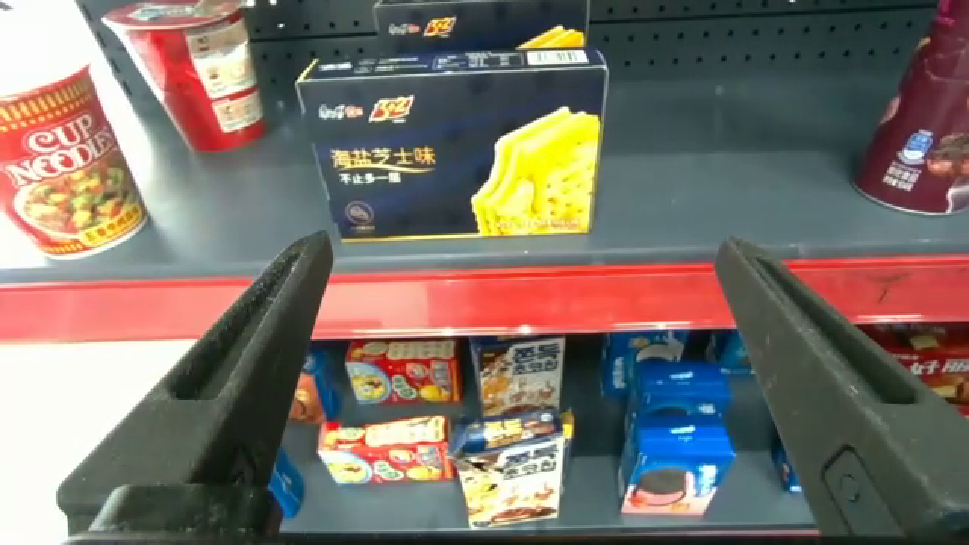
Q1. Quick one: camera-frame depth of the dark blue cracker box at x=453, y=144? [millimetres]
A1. 272 mm.

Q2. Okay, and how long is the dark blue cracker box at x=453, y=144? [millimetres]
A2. 156 mm.

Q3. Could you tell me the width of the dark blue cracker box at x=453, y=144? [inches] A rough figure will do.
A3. 4 in.

